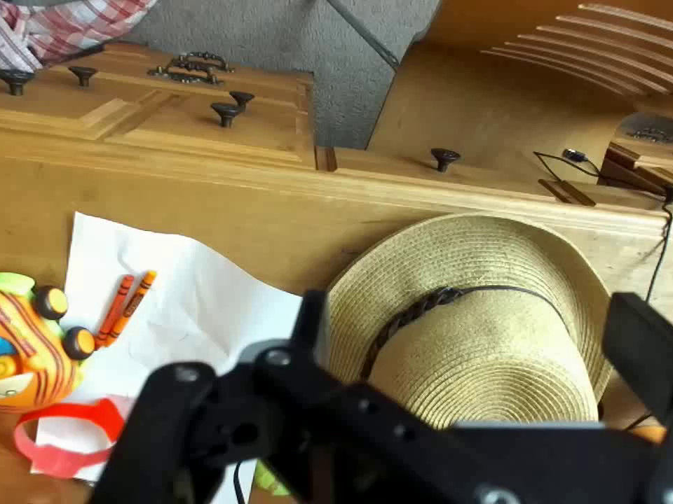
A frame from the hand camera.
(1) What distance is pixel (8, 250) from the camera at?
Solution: Around 42.7 cm.
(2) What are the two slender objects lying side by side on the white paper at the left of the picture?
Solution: The two slender objects are crayons.
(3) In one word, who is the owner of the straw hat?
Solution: Unknown
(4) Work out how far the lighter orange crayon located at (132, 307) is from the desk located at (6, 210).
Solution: Around 11.9 cm.
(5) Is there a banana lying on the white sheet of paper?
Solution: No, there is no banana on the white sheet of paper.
